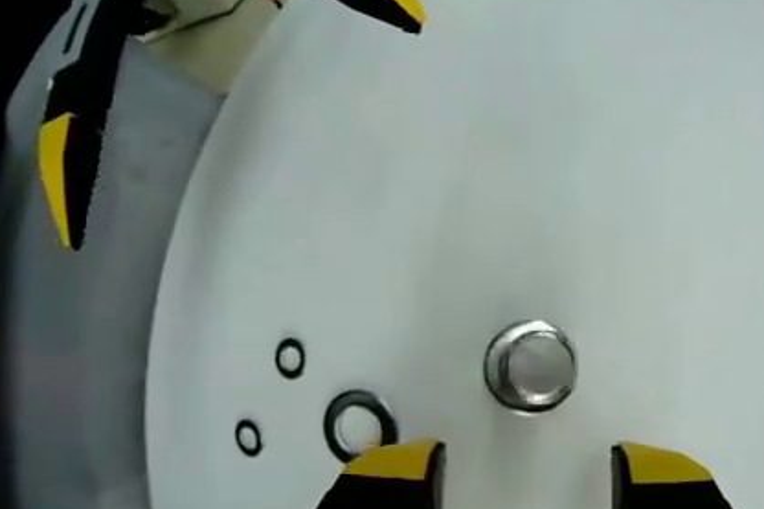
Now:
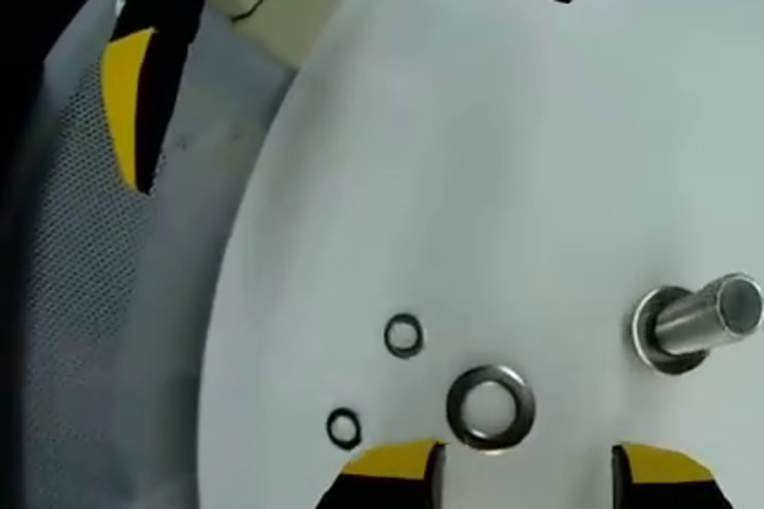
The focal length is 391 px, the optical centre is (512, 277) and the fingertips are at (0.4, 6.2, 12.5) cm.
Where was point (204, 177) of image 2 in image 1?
[144, 201]
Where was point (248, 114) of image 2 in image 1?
[180, 141]
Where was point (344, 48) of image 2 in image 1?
[266, 76]
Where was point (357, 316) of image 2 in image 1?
[257, 339]
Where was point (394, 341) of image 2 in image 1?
[283, 363]
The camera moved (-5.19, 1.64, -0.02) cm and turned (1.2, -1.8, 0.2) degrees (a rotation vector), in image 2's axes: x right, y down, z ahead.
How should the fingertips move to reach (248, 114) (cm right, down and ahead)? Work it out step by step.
In image 1: (180, 141)
Lens distortion: too large to triangulate
Depth by eye ≈ 19.1 cm
Right of the camera ≈ -16.7 cm
Down from the camera ≈ -10.3 cm
From the fingertips = (right, down, depth) − fingertips = (-16.7, -10.3, 19.1) − (0.4, 6.2, 12.5) = (-17.1, -16.5, 6.6) cm
Between the fingers? no
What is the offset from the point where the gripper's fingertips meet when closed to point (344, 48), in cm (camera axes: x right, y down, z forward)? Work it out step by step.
In image 1: (266, 76)
Lens distortion: too large to triangulate
Depth by eye ≈ 21.4 cm
Right of the camera ≈ -11.4 cm
Down from the camera ≈ -15.5 cm
From the fingertips = (right, down, depth) − fingertips = (-11.4, -15.5, 21.4) − (0.4, 6.2, 12.5) = (-11.8, -21.7, 8.9) cm
Between the fingers? no
